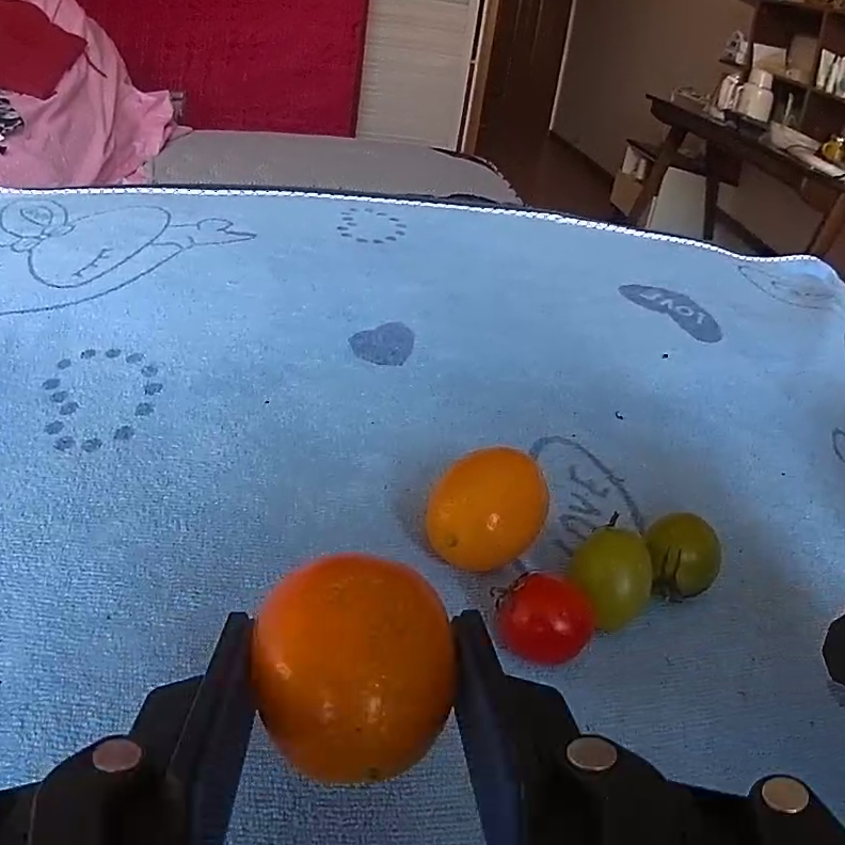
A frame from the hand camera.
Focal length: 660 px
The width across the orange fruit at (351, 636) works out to 3.4 cm.
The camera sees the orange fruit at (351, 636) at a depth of 10.2 cm.
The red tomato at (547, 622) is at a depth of 17.4 cm.
